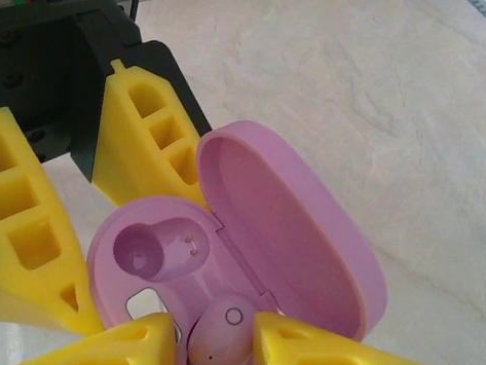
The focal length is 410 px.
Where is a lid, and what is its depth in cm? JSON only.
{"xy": [305, 253], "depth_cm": 10.0}
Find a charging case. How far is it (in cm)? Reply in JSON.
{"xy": [275, 242], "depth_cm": 10.7}
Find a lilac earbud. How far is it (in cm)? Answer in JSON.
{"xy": [221, 337], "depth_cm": 9.2}
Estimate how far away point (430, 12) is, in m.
0.577
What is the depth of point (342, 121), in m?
0.468
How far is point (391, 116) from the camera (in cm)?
47.2
